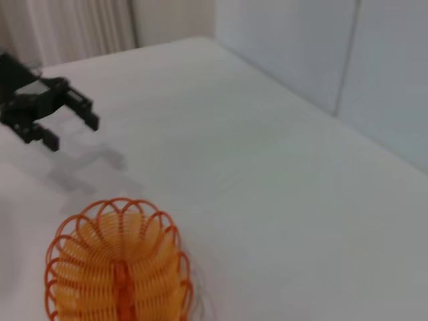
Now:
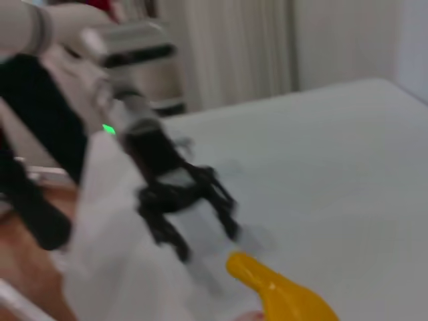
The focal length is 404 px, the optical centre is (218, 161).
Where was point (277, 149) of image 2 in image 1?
[116, 94]
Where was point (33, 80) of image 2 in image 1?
out of view
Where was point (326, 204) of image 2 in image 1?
[160, 132]
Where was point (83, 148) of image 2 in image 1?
out of view
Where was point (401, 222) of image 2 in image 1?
[216, 137]
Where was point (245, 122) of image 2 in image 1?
[84, 73]
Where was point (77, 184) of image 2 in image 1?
out of view
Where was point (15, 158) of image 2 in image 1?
out of view
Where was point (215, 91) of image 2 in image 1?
[52, 57]
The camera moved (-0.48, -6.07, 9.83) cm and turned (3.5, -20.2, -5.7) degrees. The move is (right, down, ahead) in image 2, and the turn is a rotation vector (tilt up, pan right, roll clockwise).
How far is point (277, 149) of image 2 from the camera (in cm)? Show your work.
Same point in image 1: (116, 94)
Lens distortion: small
With the camera's turn undone = (116, 94) rotated by (-3.5, 20.2, 5.7) degrees = (266, 118)
Disparity in y = 118 - 149 = -31 px
Pixels from centre = 118 - 161 = -43 px
Depth = (focal length * move down - pixels from centre * move ahead) / disparity = (404 * (-6.07) - (-43) * 9.83) / (-31) = (-2452.28 - (-422.69)) / (-31) = -2029.59 / (-31) = 65.5 cm
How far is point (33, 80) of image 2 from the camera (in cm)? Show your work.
Same point in image 1: out of view, so can't triangulate
Depth by eye ≈ 116.8 cm
